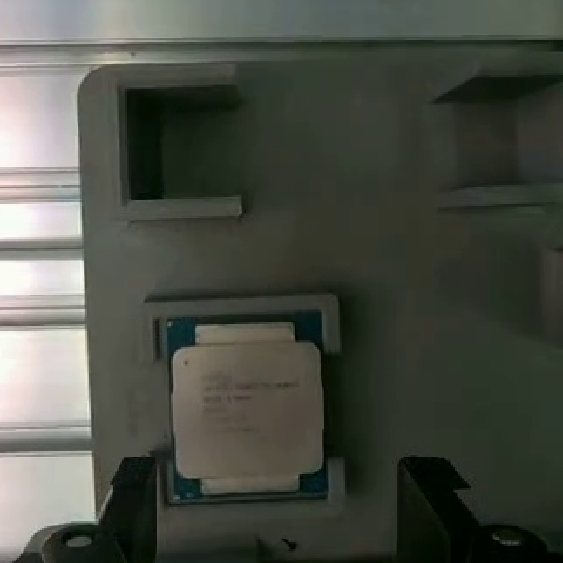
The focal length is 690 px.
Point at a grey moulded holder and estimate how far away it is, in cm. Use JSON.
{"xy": [515, 122], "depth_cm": 21.0}
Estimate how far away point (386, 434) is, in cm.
21.3
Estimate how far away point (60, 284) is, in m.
0.216
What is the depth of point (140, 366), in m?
0.209
